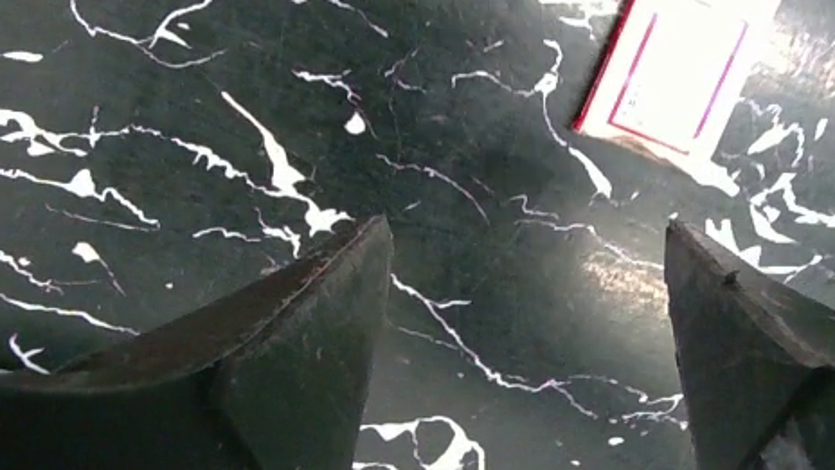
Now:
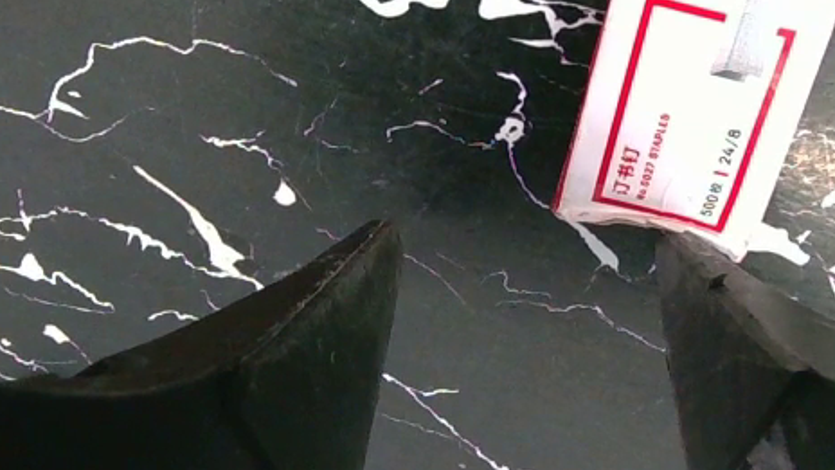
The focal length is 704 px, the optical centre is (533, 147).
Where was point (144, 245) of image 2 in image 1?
[210, 165]
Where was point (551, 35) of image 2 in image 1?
[585, 18]
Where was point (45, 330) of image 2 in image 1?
[76, 248]
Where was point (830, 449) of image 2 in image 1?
on the gripper
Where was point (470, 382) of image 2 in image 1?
[481, 294]
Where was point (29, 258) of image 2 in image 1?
[83, 174]
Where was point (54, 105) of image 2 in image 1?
[160, 33]
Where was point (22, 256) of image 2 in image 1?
[76, 172]
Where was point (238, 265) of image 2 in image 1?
[297, 185]
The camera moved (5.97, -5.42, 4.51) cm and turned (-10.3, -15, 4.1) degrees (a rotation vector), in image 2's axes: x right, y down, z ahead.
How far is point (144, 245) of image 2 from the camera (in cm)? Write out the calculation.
Same point in image 1: (210, 165)
Lens distortion: small
Corrected for the turn = (210, 165) rotated by (10.3, 15, -4.1) degrees = (409, 56)
Parallax in x = 409 − 144 = 265 px
Pixels from centre = 409 − 533 = -124 px
Depth = (focal length × move right − pixels from centre × move ahead) ÷ parallax = (704 × 5.97 − (-124) × 4.51) ÷ 265 = (4202.88 − (-559.24)) ÷ 265 = 4762.12 ÷ 265 = 18.0 cm
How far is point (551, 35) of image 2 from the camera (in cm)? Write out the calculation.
Same point in image 1: (585, 18)
Lens distortion: small
Corrected for the turn = (585, 18) rotated by (10.3, 15, -4.1) degrees = (771, -142)
Parallax in x = 771 − 551 = 220 px
Pixels from centre = 771 − 533 = 238 px
Depth = (focal length × move right − pixels from centre × move ahead) ÷ parallax = (704 × 5.97 − 238 × 4.51) ÷ 220 = (4202.88 − 1073.38) ÷ 220 = 3129.5 ÷ 220 = 14.2 cm
